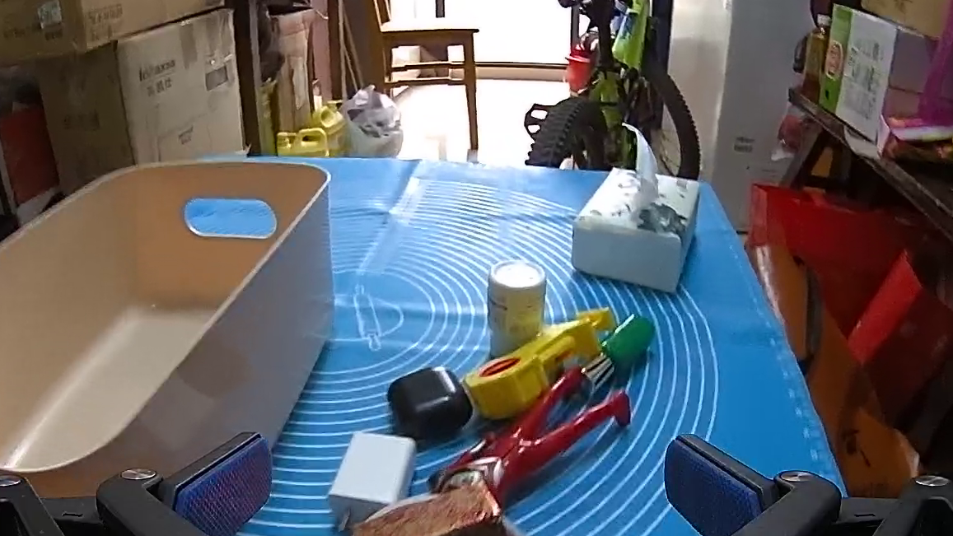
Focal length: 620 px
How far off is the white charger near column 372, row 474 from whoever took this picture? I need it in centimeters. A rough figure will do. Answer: 29 centimeters
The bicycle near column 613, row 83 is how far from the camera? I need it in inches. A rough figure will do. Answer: 42 inches
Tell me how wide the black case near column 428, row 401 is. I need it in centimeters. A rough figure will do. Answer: 4 centimeters
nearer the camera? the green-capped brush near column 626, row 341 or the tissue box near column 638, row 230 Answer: the green-capped brush
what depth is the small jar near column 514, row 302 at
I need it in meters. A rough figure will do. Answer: 0.38 meters
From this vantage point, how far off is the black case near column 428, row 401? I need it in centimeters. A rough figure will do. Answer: 34 centimeters
